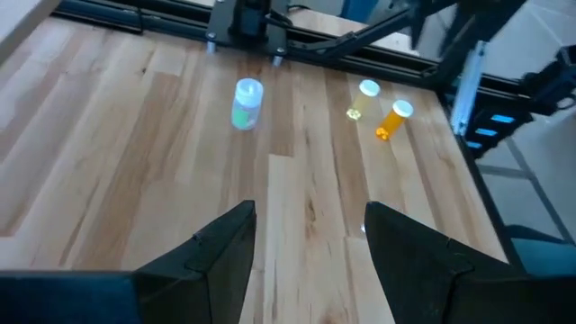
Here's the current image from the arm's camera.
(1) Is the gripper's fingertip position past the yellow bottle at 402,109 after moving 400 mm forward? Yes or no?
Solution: yes
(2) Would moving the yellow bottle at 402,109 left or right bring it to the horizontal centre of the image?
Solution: left
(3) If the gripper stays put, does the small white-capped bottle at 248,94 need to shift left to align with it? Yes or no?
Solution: no
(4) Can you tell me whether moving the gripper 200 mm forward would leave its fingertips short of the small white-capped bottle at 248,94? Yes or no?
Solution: yes
